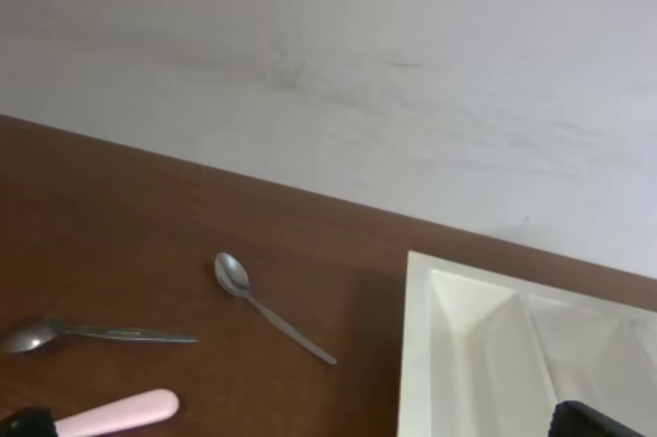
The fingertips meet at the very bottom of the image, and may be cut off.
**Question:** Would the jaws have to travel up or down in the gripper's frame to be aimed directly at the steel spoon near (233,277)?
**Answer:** Move the gripper down.

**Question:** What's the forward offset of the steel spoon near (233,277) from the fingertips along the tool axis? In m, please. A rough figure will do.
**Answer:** 0.31 m ahead.

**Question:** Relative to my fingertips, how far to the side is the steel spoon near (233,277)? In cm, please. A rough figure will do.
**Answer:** About 6 cm left, I think.

